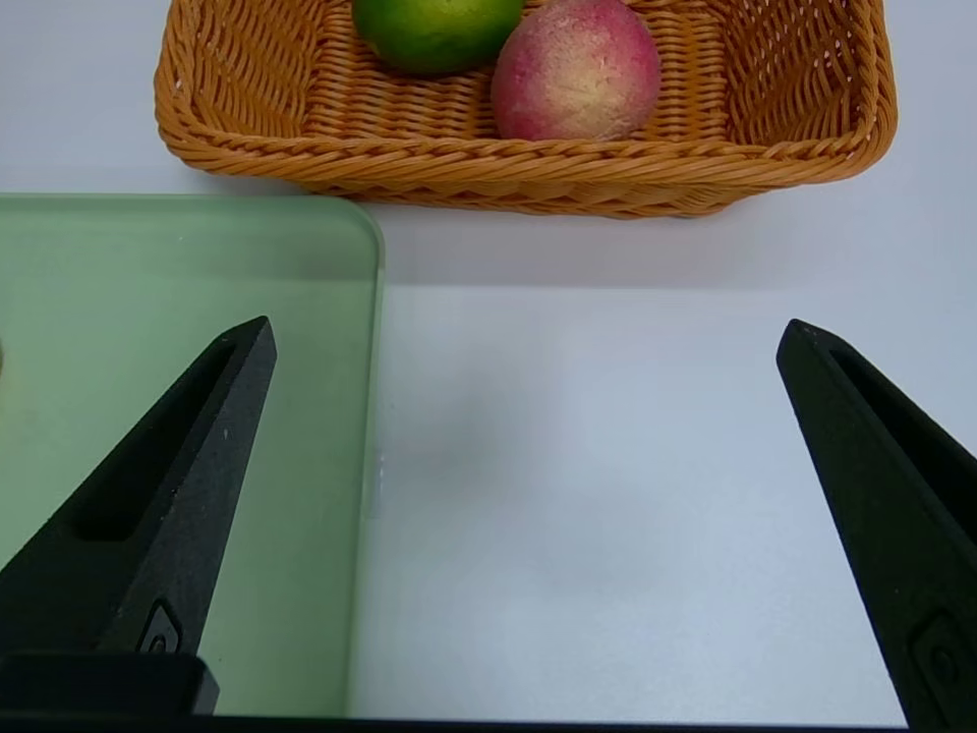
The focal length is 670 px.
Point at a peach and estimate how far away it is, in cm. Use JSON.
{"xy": [577, 74], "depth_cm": 28.2}
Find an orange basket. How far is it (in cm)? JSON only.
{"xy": [283, 105], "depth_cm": 34.6}
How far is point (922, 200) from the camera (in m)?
0.36
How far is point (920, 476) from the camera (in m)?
0.09
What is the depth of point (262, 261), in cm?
34.8
